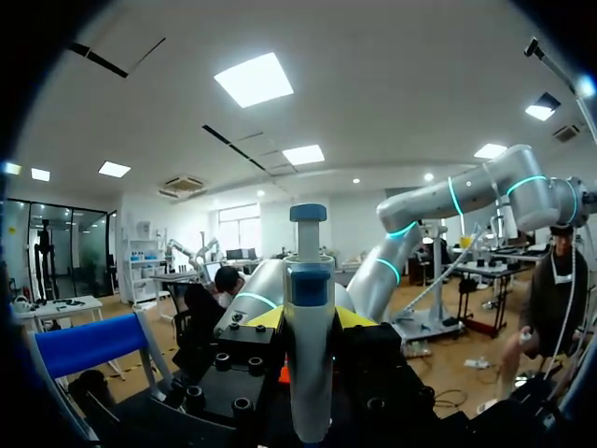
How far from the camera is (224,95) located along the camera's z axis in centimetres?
147.9

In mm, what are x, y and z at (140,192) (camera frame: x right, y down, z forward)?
(-3933, -964, 3331)

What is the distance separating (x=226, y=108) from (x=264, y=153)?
1.275m

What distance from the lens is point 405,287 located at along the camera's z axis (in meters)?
3.998

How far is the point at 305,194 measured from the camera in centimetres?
545.4

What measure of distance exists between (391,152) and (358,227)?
2.476 m

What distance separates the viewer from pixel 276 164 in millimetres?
3452

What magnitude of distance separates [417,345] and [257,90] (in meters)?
2.909

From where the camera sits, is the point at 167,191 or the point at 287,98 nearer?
the point at 287,98

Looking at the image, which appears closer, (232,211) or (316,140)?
(316,140)

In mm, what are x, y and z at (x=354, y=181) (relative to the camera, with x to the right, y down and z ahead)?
(1078, -1228, 4468)

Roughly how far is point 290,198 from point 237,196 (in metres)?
1.519

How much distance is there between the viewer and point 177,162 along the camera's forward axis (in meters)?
2.611

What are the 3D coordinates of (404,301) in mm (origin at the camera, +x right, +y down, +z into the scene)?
(1719, 1219, 3102)

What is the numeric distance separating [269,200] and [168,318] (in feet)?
13.455

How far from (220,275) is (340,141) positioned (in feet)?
8.083

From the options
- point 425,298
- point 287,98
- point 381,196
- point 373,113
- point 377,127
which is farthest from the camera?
point 381,196

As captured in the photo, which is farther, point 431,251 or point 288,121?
point 431,251

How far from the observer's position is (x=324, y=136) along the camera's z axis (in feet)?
8.533

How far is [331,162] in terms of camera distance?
356.9cm

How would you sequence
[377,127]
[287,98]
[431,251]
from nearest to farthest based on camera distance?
1. [287,98]
2. [377,127]
3. [431,251]

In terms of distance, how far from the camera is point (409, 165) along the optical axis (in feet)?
11.379

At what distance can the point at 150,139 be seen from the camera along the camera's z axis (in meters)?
1.753
